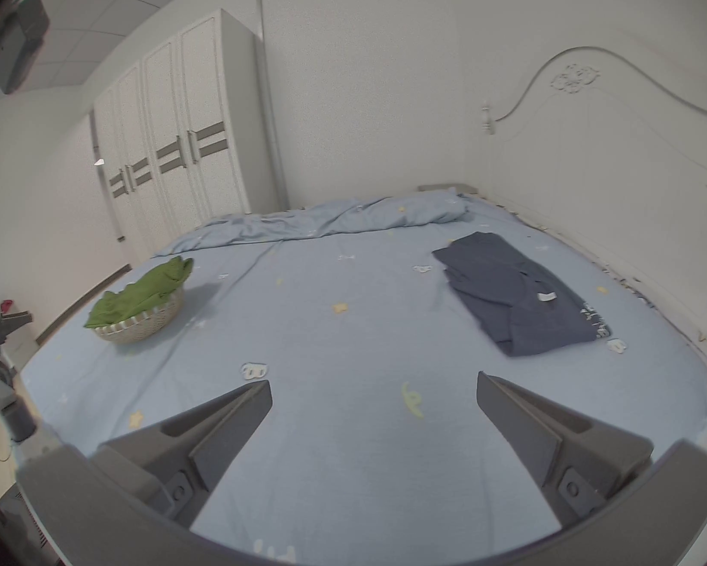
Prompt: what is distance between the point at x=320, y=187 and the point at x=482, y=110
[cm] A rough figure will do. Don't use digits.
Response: One hundred thirty-three centimetres.

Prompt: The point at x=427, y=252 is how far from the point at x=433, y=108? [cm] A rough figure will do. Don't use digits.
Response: One hundred fifty centimetres.

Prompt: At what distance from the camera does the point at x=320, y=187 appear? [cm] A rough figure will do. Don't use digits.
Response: One hundred seventy-eight centimetres.

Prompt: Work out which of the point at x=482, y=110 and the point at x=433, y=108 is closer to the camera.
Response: The point at x=482, y=110.

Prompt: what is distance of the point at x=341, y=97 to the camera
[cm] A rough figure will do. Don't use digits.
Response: One hundred thirty-eight centimetres.

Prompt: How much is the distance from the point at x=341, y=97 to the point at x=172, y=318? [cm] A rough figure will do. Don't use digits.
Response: One hundred seventy-nine centimetres.

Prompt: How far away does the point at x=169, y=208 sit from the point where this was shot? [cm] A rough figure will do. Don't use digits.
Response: One hundred forty-two centimetres.

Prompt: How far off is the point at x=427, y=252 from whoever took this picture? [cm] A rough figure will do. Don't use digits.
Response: Sixty-one centimetres.

